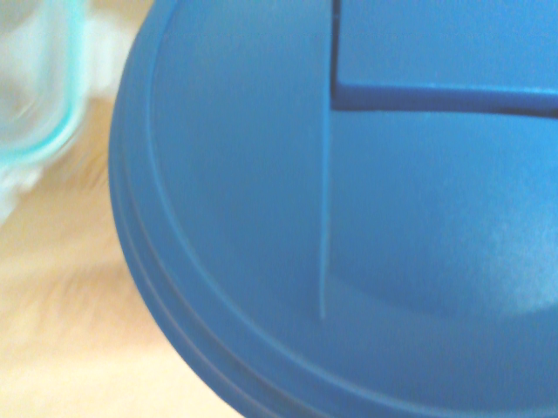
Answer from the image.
Operator: Given 30 inches, is the point at <13, 400> nearer the camera than that? True or false?
Robot: True.
Operator: Quick check: how far is the point at <85, 174> from the point at <4, 186>? (Unit: inches) No need to be exact.
Robot: Approximately 2 inches.
Operator: I want to know how far the point at <25, 242> is from the camera. (Unit: inches) No need to be exact.
Robot: Approximately 13 inches.
